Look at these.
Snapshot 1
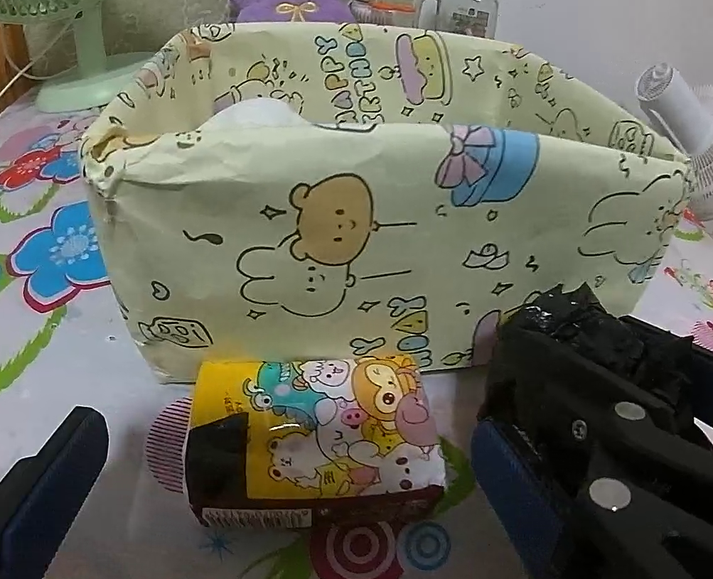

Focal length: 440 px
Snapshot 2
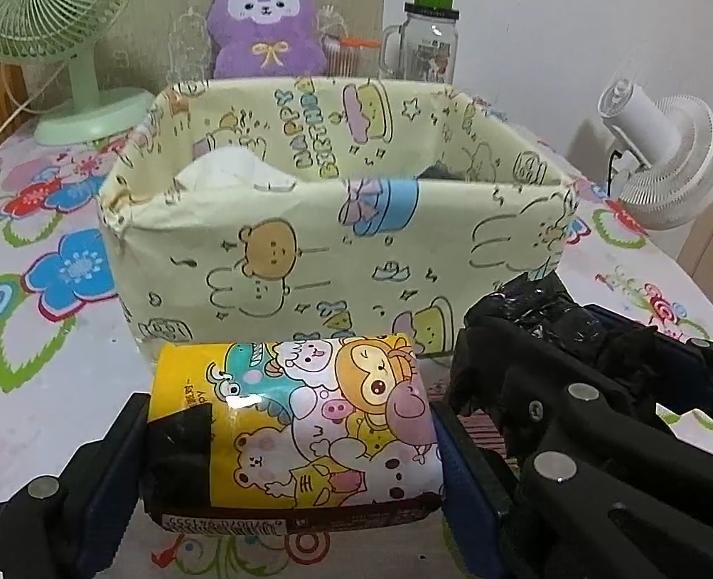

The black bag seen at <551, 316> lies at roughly 12.6 cm from the camera.
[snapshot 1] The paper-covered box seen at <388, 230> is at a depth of 10.5 cm.
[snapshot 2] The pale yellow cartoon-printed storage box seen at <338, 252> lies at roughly 15.6 cm from the camera.
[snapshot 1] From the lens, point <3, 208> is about 22.3 cm away.
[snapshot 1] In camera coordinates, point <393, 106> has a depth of 22.9 cm.
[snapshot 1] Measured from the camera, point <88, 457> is 8.6 cm away.
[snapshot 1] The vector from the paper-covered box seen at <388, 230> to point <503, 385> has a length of 6.0 cm.
